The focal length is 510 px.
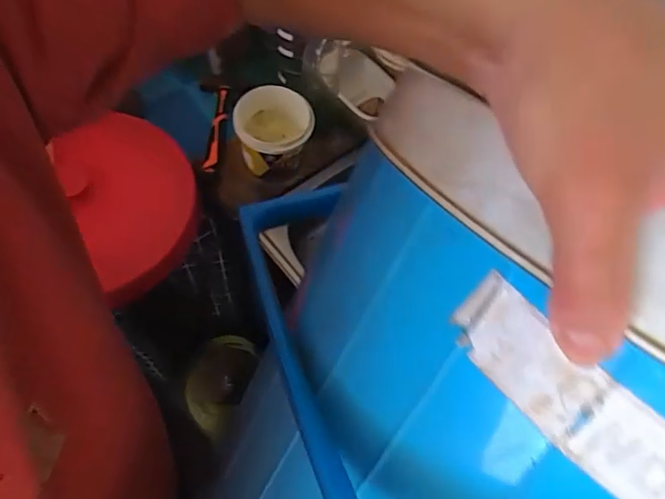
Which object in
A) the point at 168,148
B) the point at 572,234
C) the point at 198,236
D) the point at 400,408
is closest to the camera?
the point at 572,234

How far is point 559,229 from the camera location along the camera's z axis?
153mm

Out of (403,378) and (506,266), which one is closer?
(506,266)

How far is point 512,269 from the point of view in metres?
0.18

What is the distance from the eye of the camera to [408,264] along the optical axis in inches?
9.06

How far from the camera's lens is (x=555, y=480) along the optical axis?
184 millimetres

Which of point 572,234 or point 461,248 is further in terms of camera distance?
point 461,248

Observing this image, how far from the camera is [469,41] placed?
17.7cm

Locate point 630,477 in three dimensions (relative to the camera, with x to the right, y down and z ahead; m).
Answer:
(0.102, 0.078, 0.174)

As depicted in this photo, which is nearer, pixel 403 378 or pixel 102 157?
pixel 403 378

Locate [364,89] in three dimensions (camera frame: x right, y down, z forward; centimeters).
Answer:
(6.1, -30.3, 96.6)

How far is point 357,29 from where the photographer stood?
0.836ft

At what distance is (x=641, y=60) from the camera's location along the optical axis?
5.05 inches

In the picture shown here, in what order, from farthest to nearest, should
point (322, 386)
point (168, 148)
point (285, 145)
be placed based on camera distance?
1. point (168, 148)
2. point (285, 145)
3. point (322, 386)

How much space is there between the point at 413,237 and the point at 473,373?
0.06m

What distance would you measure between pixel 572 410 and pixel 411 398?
0.06 m

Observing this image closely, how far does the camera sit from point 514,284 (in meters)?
0.18

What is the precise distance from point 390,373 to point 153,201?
35.94 inches

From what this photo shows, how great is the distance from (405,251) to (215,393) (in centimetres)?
122.6

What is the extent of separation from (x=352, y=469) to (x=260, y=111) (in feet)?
2.59

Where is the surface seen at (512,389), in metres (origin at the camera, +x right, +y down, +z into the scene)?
(0.067, 0.052, 0.189)

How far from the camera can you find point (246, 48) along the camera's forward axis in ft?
3.55

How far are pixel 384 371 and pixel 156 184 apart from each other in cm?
88.4
